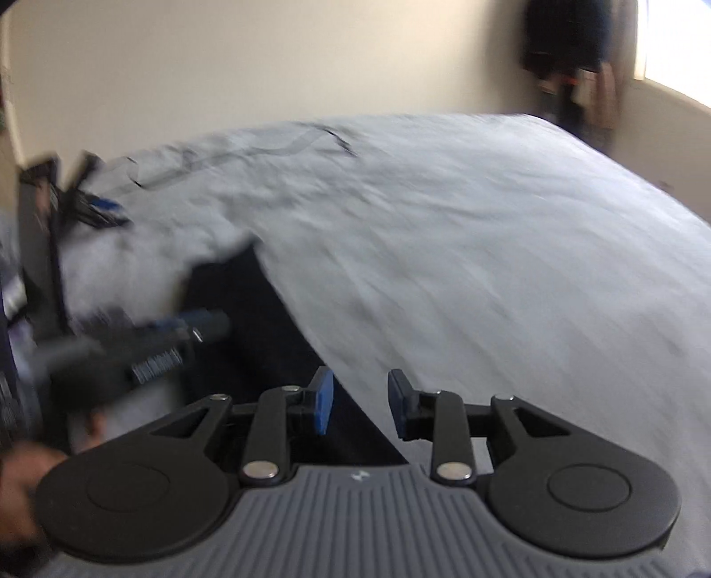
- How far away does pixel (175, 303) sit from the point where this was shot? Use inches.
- 11.3 in
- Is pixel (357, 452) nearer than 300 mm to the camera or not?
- yep
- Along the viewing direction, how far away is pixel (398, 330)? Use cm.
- 26.4 cm
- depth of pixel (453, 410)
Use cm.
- 8.4 cm
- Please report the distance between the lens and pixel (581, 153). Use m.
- 0.774 m
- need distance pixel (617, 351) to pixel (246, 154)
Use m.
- 0.712 m
